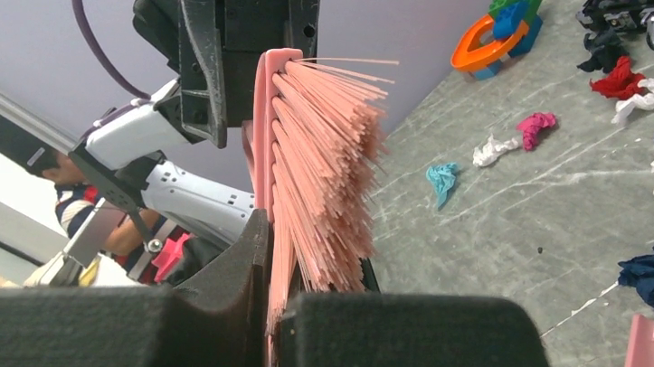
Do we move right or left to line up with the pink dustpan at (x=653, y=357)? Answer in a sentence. The answer is right.
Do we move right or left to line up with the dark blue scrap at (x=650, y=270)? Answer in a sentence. The answer is right.
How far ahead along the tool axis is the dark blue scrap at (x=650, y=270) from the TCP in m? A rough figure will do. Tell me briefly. Approximately 0.05 metres.
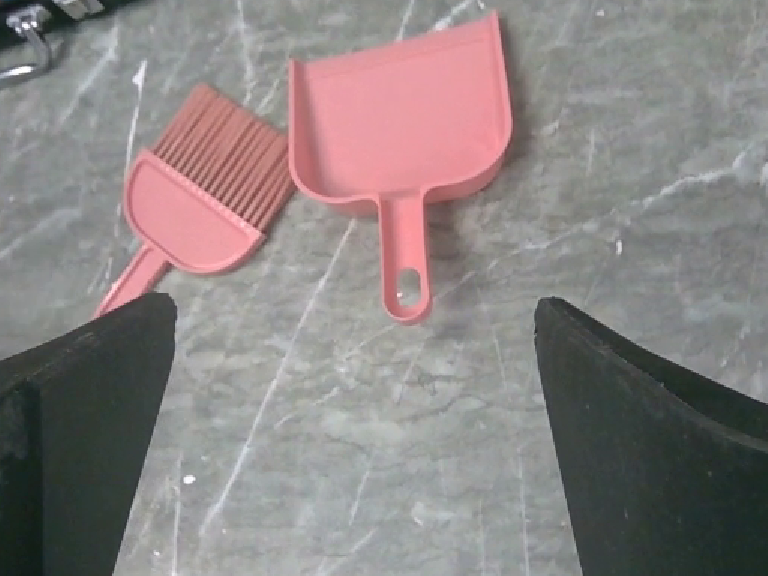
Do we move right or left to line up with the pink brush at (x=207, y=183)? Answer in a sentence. The answer is left.
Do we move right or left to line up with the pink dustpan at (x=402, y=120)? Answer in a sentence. The answer is right.
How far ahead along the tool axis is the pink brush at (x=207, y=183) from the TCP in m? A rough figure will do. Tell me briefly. Approximately 0.23 metres.
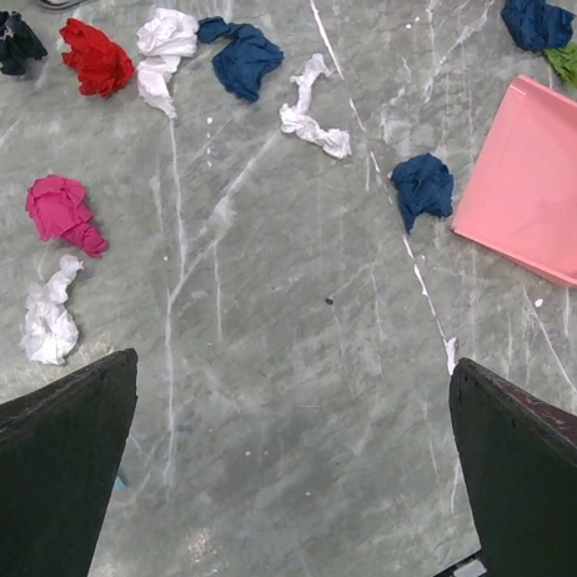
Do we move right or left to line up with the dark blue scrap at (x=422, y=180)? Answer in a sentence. The answer is right.
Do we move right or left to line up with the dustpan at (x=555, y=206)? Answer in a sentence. The answer is right.
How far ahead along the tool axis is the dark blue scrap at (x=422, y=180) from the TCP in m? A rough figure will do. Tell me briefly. Approximately 0.22 metres.
